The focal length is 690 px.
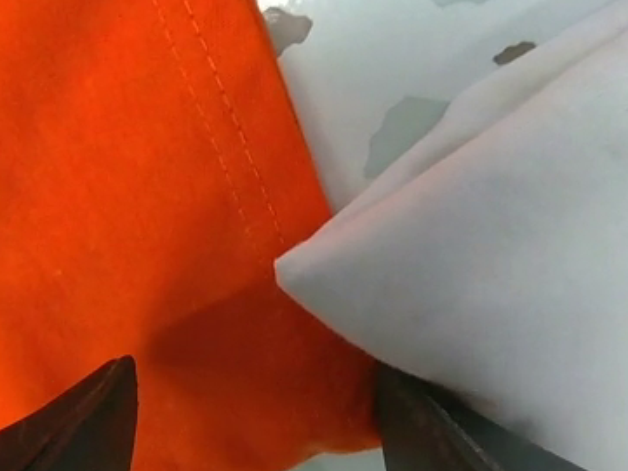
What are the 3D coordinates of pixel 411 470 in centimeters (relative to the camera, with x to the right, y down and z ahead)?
(1.7, 4.1, 11.7)

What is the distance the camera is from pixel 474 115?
12.6 centimetres

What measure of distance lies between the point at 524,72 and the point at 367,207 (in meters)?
0.041

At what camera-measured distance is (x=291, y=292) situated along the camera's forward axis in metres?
0.112

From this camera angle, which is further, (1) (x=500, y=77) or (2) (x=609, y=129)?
(1) (x=500, y=77)

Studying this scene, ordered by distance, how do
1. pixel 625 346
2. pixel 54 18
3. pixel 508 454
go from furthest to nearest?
pixel 54 18 → pixel 625 346 → pixel 508 454

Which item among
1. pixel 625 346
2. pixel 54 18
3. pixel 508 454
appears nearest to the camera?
pixel 508 454

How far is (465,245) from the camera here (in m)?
0.108

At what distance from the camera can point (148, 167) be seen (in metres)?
0.144

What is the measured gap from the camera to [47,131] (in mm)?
143

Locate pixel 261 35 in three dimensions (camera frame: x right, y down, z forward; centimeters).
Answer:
(-1.0, -3.9, 13.7)

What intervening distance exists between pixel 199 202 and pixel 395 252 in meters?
0.053

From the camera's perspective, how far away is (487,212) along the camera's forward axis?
0.351 ft

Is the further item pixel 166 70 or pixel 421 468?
pixel 166 70

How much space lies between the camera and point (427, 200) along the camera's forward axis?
0.107 m

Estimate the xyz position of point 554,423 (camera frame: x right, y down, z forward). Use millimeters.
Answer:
(41, 33, 119)

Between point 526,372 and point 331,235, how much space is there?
4.1 centimetres

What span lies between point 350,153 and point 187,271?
1.72 inches

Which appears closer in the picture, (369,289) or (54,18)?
(369,289)

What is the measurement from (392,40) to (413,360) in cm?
6.2

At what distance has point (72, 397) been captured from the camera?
0.113 metres

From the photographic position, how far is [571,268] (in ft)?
0.365

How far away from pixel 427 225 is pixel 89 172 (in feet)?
0.251
